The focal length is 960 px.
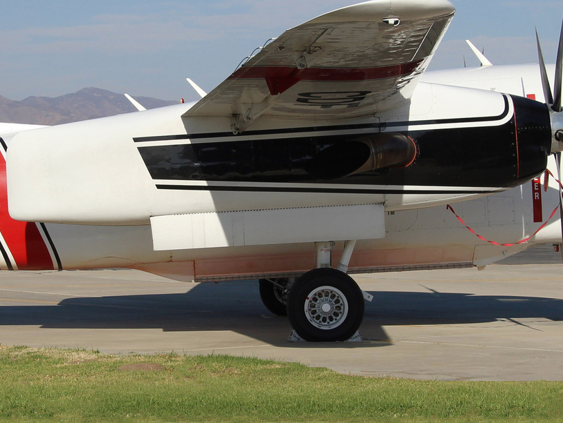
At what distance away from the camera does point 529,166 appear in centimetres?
1401

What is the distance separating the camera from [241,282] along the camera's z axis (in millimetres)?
25000

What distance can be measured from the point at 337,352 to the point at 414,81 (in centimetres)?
378

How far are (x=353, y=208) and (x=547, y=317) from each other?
5.26m

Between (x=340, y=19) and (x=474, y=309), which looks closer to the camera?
(x=340, y=19)

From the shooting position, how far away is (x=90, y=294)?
21115 millimetres

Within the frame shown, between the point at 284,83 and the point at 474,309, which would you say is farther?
the point at 474,309

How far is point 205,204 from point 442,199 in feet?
11.2

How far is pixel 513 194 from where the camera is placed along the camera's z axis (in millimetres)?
15774

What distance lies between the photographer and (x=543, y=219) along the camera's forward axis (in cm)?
1586

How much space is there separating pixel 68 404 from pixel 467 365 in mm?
5183

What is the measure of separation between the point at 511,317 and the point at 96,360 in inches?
327

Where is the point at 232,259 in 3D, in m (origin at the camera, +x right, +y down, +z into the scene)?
(-0.77, 0.75, 14.95)

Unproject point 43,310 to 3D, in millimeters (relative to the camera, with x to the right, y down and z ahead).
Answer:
(-4565, 1904, 18150)

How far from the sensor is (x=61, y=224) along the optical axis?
14.6 metres

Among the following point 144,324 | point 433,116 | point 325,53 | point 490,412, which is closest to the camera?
point 490,412

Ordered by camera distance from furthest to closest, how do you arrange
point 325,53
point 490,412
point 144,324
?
1. point 144,324
2. point 325,53
3. point 490,412

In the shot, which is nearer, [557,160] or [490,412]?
[490,412]

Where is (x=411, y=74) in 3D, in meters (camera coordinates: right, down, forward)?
(1.65, -1.76, 12.45)

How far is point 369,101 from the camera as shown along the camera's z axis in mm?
13196

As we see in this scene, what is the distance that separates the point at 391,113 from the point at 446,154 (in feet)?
3.22

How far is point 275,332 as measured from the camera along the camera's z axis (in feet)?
50.5

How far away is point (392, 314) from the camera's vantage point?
17756 millimetres
